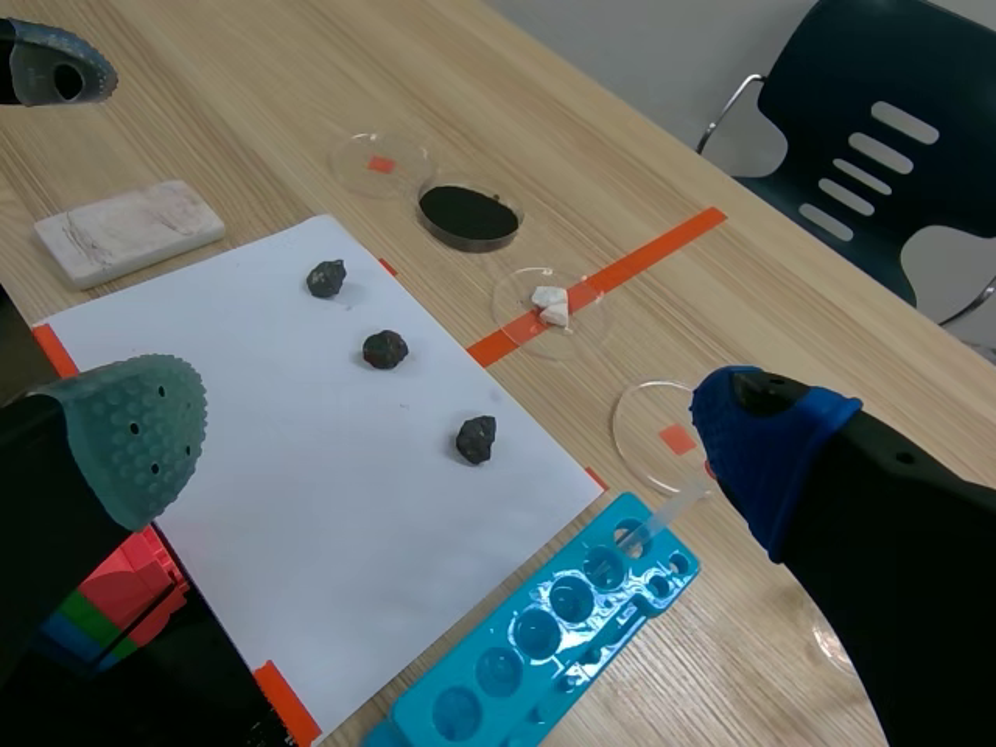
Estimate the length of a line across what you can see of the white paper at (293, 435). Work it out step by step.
Physical size ≈ 21.0 cm
Opposite edges: (171, 543), (429, 315)
Size in pixels = √((429 - 171)² + (543 - 315)²) = 344 px
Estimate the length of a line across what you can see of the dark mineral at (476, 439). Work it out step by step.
Physical size ≈ 2.8 cm
Opposite edges: (476, 417), (476, 464)
Size in pixels = 464 - 417 = 47 px
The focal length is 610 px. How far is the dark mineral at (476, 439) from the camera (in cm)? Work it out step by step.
Distance from the camera = focal length · physical size / size in pixels = 610 · 2.8 / 47 = 36.3 cm
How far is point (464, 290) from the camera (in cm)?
45.3
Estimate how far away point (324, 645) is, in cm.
29.4
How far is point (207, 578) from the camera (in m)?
0.300
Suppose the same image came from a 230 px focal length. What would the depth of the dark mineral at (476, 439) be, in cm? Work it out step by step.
Distance from the camera = focal length · physical size / size in pixels = 230 · 2.8 / 47 = 13.7 cm
